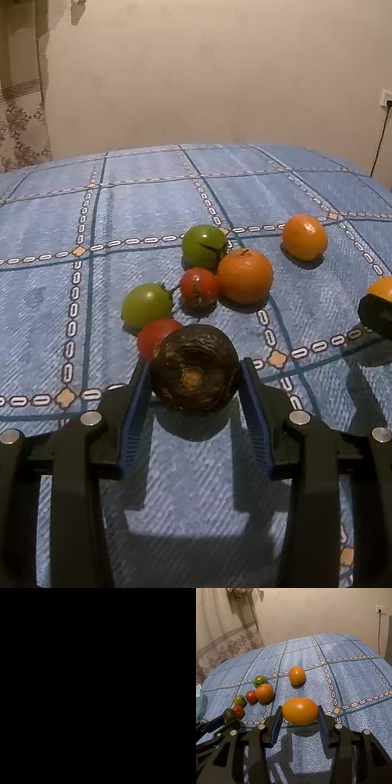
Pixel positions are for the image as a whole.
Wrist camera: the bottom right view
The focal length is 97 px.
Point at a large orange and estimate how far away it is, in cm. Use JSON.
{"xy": [300, 711], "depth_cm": 10.0}
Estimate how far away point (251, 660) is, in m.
0.355
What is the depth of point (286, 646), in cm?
38.7
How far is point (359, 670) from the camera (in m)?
0.187
